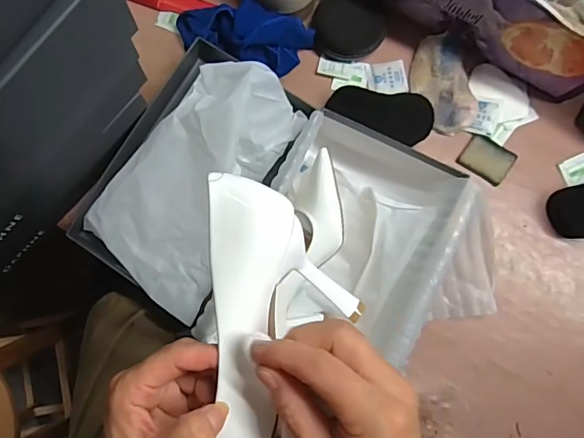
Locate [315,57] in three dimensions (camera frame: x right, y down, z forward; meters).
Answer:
(0.027, -0.216, 0.627)

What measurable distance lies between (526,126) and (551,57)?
9.3 cm

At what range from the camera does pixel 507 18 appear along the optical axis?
21.21 inches

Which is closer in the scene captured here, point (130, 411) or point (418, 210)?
point (130, 411)

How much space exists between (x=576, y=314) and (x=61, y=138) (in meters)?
0.626

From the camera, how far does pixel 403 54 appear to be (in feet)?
2.069

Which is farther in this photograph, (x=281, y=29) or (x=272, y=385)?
(x=281, y=29)

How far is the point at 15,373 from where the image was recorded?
1.090 metres

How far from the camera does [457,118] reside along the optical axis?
61.7 centimetres

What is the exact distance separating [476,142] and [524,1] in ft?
0.565

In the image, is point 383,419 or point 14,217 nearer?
point 383,419

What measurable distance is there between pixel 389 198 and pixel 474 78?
21.6 cm

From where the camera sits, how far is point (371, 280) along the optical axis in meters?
0.552

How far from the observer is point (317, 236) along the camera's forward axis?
52.0 cm

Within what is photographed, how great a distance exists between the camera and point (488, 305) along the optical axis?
1.910 ft

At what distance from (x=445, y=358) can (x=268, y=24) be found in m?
0.462

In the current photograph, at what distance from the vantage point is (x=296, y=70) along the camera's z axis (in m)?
0.625

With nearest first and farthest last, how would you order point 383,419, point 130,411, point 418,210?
point 383,419 → point 130,411 → point 418,210

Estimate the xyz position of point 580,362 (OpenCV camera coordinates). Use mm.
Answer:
(331, 168, 603)

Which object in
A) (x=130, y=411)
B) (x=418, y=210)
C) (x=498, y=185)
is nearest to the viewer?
(x=130, y=411)

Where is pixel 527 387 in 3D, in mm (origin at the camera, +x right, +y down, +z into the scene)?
(274, 200, 601)

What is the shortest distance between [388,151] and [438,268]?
0.159 metres

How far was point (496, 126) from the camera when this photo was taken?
623mm
